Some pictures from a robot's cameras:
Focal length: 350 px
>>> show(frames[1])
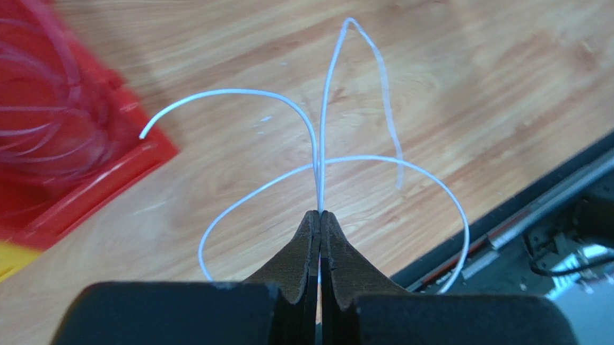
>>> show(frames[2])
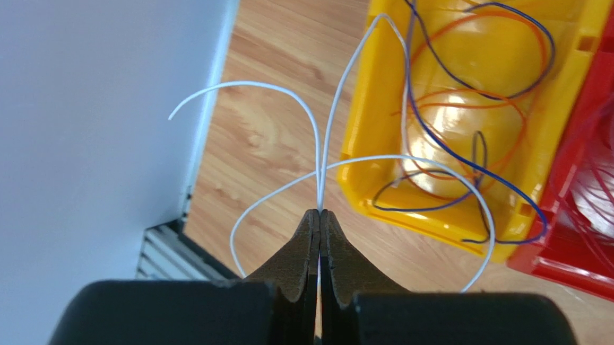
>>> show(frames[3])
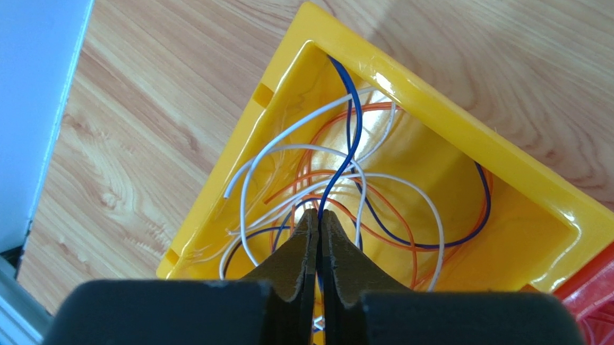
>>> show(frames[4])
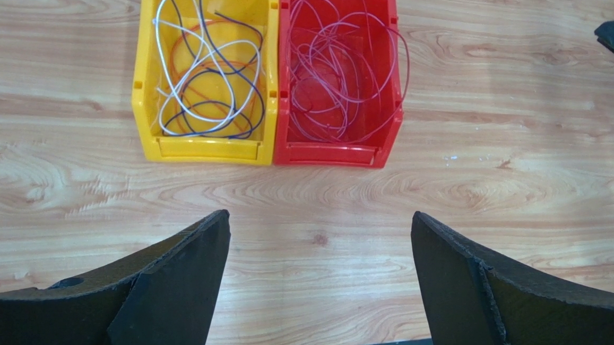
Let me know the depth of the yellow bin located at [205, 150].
331 millimetres

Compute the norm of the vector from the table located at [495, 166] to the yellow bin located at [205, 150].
356 millimetres

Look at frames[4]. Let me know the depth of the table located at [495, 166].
433 millimetres

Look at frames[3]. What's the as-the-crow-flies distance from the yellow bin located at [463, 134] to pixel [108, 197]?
276 millimetres

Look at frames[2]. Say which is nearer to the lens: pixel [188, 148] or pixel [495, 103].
Pixel [495, 103]

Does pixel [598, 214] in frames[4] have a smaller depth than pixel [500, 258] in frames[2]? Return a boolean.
False

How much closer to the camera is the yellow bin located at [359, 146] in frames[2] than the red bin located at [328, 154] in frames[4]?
122 millimetres

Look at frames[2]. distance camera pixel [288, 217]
370 millimetres

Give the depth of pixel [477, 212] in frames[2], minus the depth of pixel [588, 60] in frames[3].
109 millimetres

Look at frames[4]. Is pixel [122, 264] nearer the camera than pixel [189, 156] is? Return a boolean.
True

